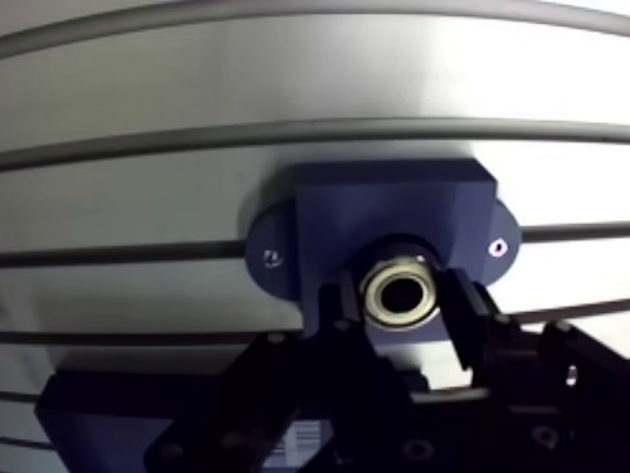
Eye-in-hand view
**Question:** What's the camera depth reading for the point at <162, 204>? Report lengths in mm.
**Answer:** approximately 194 millimetres

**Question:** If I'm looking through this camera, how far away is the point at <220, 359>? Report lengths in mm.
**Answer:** approximately 236 millimetres

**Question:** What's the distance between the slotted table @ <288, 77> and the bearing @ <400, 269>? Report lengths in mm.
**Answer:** approximately 81 millimetres

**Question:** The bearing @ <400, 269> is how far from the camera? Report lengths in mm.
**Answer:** approximately 171 millimetres

